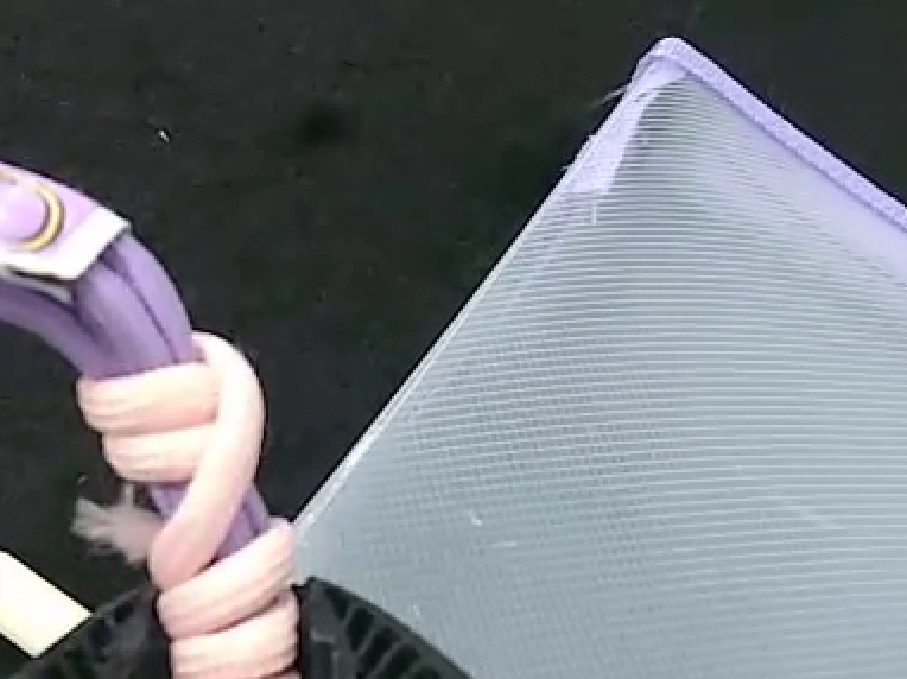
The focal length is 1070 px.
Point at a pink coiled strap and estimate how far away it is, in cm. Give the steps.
Position in the image: (181, 421)
Edges: (156, 584), (293, 546)
Size in pixels = √((293 − 156)² + (584 − 546)²) = 142 px
Real size ≈ 1.6 cm
Depth = focal length × real size / size in pixels = 1070 × 1.6 / 142 = 12.1 cm
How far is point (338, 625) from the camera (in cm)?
11.8
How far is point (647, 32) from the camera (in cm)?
29.9
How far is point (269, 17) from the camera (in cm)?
27.8
